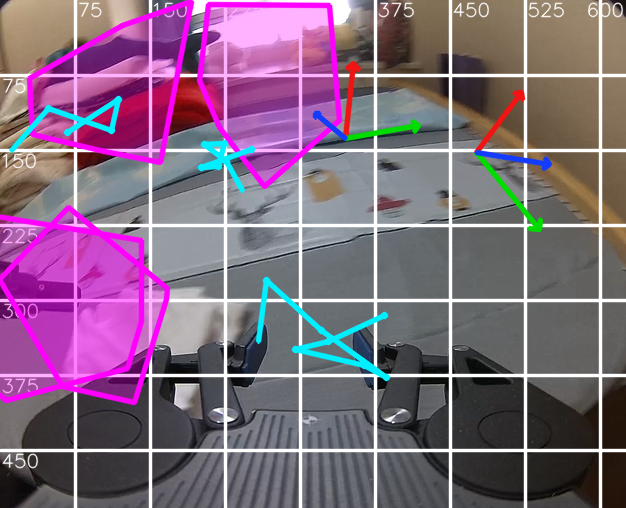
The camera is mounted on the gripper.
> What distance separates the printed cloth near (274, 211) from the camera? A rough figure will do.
22 in.
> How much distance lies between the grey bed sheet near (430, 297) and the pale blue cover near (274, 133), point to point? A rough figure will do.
28 in.
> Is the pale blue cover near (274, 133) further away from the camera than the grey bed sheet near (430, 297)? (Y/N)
Y.
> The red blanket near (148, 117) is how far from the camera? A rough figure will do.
30 in.
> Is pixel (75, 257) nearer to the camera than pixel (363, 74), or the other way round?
Pixel (75, 257).
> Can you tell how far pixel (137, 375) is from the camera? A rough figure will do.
3 in.
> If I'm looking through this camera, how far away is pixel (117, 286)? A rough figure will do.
18 in.
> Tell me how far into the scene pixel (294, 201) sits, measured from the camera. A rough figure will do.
23 in.
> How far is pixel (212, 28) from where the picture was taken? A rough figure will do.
61 in.
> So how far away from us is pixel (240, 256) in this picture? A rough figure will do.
19 in.
